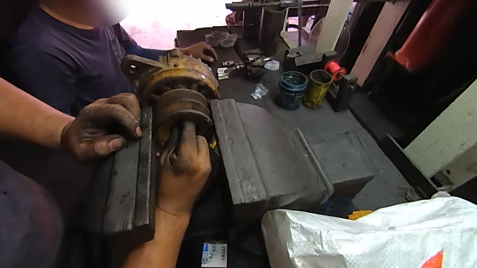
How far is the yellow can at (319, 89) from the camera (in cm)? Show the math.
Opposite edges: (324, 70), (307, 107)
Physical size ≈ 14.6 cm
Apparent size = √((324 − 307)² + (107 − 70)²) = 41 px
Focal length ≈ 220 px
Distance = focal length × physical size / apparent size = 220 × 14.6 / 41 = 78.3 cm
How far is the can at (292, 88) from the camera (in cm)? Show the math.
Opposite edges: (297, 71), (284, 109)
Physical size ≈ 14.2 cm
Apparent size = √((297 − 284)² + (109 − 71)²) = 40 px
Distance = focal length × physical size / apparent size = 220 × 14.2 / 40 = 78.1 cm
